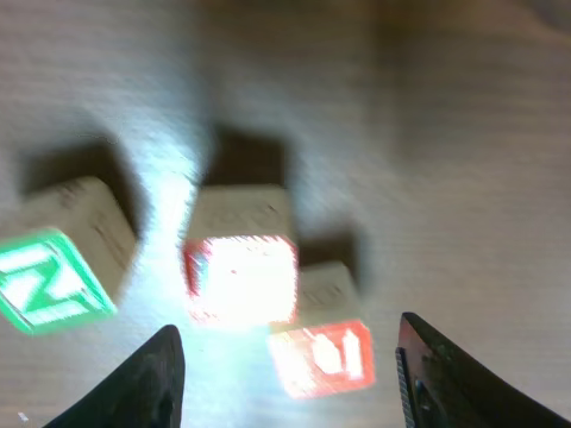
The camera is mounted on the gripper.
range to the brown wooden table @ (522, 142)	12 centimeters
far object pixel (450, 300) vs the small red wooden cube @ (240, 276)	pixel (450, 300)
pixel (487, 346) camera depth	17 centimeters
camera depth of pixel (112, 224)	12 centimeters
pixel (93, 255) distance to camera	10 centimeters
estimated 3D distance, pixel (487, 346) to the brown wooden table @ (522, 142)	10 centimeters
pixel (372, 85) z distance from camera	11 centimeters
